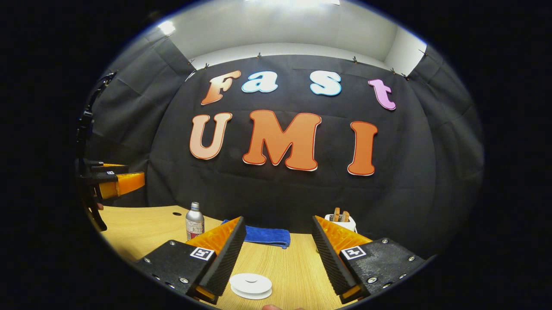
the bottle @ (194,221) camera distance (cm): 30.5
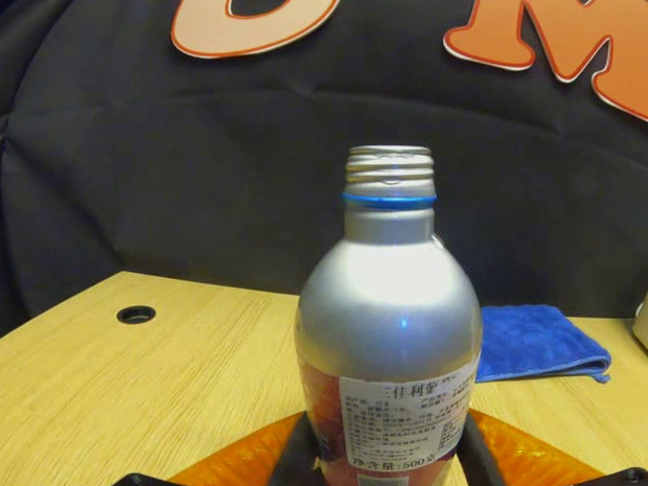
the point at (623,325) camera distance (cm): 43.5
